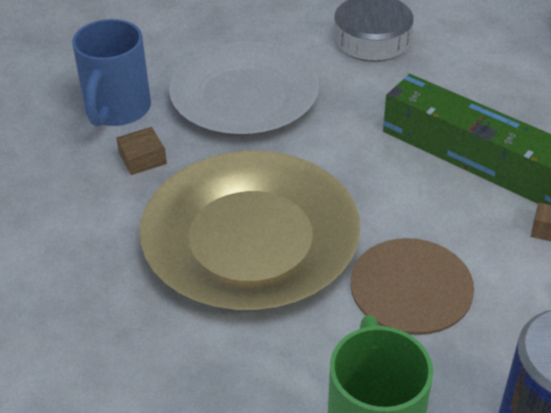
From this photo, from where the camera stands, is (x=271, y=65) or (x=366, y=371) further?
(x=271, y=65)

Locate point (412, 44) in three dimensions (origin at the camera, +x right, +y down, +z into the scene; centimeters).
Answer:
(14.9, -17.7, 104.7)

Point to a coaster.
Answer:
(412,285)

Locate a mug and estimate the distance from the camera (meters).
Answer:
(113, 75), 0.912 meters

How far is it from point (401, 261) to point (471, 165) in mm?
136

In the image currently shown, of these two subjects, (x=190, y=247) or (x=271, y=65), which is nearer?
(x=190, y=247)

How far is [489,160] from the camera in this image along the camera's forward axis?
2.871 ft

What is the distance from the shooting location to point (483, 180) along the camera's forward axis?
0.893 metres

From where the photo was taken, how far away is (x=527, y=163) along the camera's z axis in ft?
2.782

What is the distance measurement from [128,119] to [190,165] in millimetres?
106

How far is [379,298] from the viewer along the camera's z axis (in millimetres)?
789

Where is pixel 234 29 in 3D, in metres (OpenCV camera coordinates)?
(-0.046, -0.198, 1.071)

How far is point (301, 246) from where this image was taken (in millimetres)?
831

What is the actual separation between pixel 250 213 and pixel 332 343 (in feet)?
0.517

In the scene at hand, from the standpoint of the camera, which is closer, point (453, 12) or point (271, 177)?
point (271, 177)

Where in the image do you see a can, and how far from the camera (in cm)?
(373, 27), 100.9 cm

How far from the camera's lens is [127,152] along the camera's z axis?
0.896 m

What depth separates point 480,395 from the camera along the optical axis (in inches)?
28.60

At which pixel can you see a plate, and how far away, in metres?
(250, 230), 0.846 metres

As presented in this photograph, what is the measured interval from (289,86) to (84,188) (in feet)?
0.784

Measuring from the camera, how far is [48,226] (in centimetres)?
85.8
